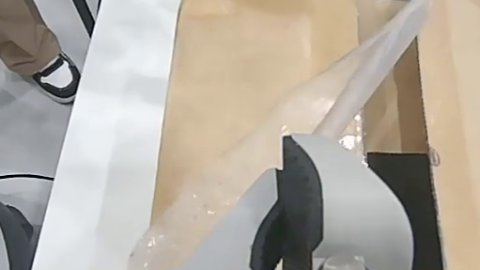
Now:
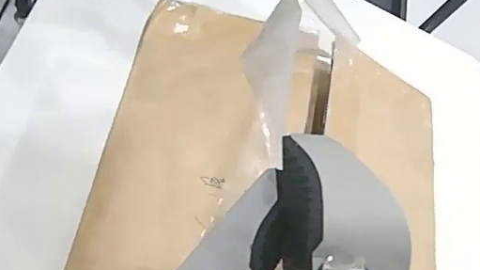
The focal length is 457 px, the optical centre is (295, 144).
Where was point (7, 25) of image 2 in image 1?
hidden
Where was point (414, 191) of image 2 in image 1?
out of view
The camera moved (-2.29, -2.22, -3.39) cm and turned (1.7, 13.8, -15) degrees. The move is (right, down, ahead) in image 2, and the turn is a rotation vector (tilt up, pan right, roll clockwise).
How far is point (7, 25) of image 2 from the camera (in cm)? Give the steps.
Match in image 1: hidden, so can't triangulate
Depth ≈ 103.0 cm
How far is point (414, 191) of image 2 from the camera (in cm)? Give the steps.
Match in image 1: out of view, so can't triangulate
Depth ≈ 34.9 cm
